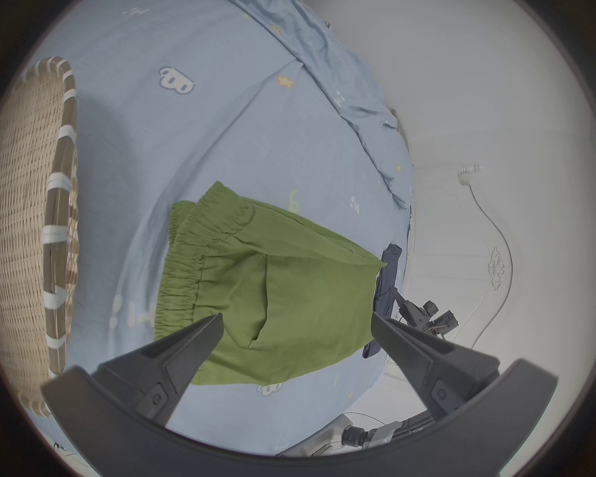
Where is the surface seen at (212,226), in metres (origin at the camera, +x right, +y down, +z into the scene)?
(-0.059, -0.009, 0.103)

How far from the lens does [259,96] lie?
189 millimetres

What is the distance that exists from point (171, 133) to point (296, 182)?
0.592 ft

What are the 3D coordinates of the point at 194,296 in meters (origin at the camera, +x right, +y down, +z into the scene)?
(-0.087, 0.049, 0.118)

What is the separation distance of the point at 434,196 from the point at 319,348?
1193mm

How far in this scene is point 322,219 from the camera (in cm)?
28.9

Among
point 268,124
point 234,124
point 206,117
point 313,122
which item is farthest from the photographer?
point 313,122

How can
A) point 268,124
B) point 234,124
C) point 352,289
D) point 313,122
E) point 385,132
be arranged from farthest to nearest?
point 385,132 → point 352,289 → point 313,122 → point 268,124 → point 234,124

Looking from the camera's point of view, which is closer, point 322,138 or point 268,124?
point 268,124

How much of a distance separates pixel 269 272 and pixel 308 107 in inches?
12.40

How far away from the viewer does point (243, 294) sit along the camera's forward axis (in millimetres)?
152

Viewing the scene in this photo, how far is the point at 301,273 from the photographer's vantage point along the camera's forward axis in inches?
8.52

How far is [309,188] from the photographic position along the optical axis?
0.264 meters

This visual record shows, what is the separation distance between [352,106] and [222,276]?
489 mm

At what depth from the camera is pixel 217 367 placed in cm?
11.8

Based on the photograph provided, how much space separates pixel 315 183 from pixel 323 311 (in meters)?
0.224

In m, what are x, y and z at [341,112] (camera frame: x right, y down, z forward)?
(0.114, -0.327, 0.344)

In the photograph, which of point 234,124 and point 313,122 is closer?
point 234,124

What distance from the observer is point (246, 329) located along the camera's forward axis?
15.3 cm

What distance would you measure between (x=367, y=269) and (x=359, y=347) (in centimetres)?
20.8

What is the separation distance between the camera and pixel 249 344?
0.156 meters

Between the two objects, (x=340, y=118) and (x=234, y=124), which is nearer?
(x=234, y=124)

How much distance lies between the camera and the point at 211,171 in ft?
0.507
